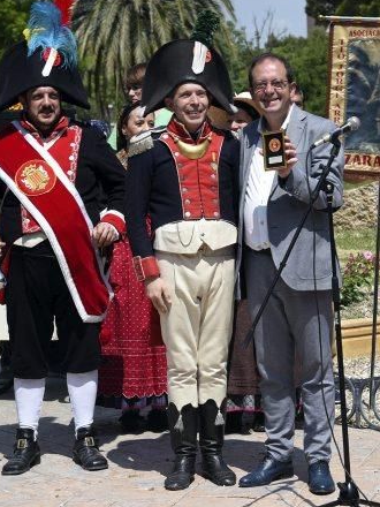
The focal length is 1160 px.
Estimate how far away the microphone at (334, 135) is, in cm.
502.3
